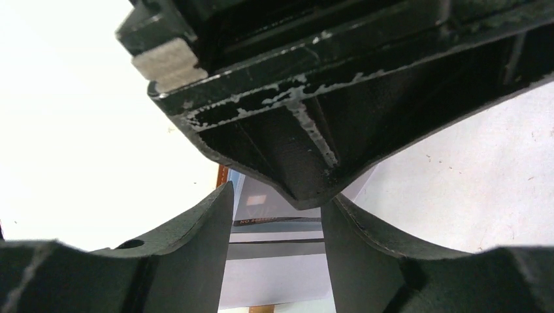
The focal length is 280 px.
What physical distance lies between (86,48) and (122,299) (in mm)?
132

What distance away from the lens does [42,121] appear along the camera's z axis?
0.454ft

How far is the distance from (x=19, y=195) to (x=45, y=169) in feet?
0.065

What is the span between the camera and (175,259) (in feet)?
0.215

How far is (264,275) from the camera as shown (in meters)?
0.193

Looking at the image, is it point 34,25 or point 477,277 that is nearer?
point 477,277

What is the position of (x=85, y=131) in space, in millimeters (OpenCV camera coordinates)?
(-102, -13, 146)

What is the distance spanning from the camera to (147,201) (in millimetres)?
169

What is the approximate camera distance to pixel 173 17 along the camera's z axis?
3.7 cm

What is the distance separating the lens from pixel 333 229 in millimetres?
116

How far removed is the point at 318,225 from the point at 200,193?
8.4 cm

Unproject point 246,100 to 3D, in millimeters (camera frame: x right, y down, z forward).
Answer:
(-6, -10, 50)

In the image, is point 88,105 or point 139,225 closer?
point 88,105

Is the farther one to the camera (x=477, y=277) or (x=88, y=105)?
(x=88, y=105)

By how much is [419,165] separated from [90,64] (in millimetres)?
233

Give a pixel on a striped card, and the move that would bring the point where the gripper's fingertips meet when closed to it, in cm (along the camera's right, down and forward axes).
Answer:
[274, 274], offset (-0.2, 6.6, 4.7)

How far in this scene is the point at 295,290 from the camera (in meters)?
0.210

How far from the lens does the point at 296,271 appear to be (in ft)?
0.662
